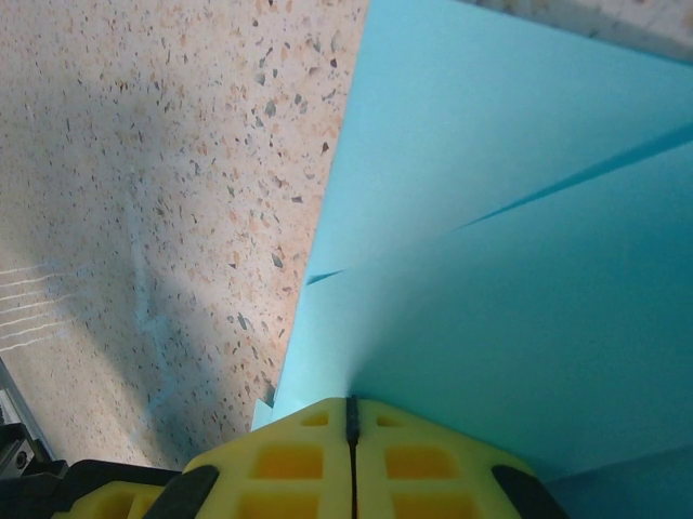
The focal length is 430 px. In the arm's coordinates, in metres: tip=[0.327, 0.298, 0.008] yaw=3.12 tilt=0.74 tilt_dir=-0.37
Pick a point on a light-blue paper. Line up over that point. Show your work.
Light-blue paper: at (496, 291)
Going straight down, the gripper lands at: (359, 417)
Error right in the image ≈ 0.029 m
Error up in the image ≈ 0.035 m
Image right, in the arm's axes = (cos(yaw), sin(yaw)) = (cos(3.12), sin(3.12)) = (-1.000, 0.022)
Image up, in the arm's axes = (-sin(yaw), cos(yaw)) = (-0.022, -1.000)
Move = error right · image right + error up · image up = 0.029 · (-1.000, 0.022) + 0.035 · (-0.022, -1.000) = (-0.030, -0.034) m
New position = tip + move = (0.327, 0.298) + (-0.030, -0.034) = (0.297, 0.264) m
Distance to move = √((-0.030)² + (-0.034)²) = 0.045 m
Lined up already (within 0.02 m)? 0.045 ≥ 0.02, so no
